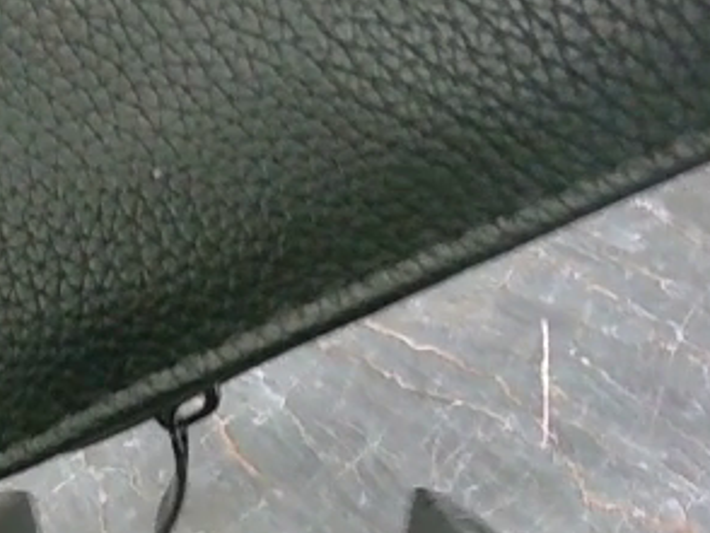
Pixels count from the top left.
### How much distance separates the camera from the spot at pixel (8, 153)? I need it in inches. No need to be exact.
About 4 inches.

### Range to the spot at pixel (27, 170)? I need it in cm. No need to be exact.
Approximately 10 centimetres.

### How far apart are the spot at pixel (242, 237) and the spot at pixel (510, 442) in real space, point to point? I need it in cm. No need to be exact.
Roughly 31 centimetres in a straight line.

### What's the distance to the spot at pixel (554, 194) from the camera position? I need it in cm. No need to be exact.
Around 10 centimetres.

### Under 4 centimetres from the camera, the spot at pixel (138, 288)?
No.

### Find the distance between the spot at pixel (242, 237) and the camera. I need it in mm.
It's roughly 99 millimetres from the lens.

